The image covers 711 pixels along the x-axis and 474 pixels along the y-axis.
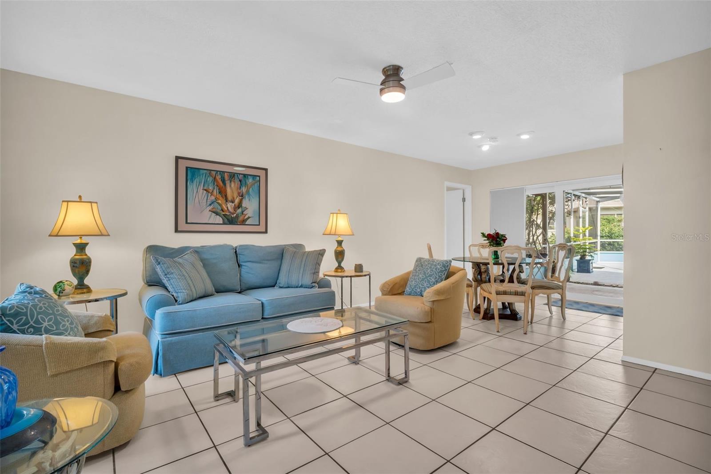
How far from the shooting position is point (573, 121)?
4129 mm

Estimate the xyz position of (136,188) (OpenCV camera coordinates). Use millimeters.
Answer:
(-2169, -483, 3367)

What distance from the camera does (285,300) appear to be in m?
3.28

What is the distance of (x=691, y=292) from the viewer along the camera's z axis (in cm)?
269

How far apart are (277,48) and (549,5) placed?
1.80 metres

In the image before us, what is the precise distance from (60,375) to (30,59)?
2567 millimetres

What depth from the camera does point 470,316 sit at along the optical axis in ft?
15.2

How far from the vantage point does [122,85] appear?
3102 millimetres

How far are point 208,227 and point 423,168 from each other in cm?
389

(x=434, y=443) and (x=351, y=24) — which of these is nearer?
(x=434, y=443)

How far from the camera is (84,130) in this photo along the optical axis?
3.11 meters

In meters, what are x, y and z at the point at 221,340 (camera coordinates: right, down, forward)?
(-0.84, 0.65, 2.13)

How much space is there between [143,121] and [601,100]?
184 inches

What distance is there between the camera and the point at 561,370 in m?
2.78

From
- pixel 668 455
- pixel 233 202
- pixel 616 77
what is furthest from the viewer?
pixel 233 202

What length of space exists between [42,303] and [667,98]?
15.0 feet

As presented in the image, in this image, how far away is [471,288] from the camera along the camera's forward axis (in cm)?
466

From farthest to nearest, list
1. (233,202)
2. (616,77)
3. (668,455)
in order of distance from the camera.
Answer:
(233,202)
(616,77)
(668,455)

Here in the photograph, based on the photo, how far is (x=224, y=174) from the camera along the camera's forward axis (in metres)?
3.92

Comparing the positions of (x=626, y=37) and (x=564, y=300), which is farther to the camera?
(x=564, y=300)

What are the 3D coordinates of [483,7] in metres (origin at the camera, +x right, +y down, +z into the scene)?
(0.77, -1.39, 2.06)

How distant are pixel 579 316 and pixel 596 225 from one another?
1.85 m

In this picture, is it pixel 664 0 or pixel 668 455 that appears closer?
pixel 668 455
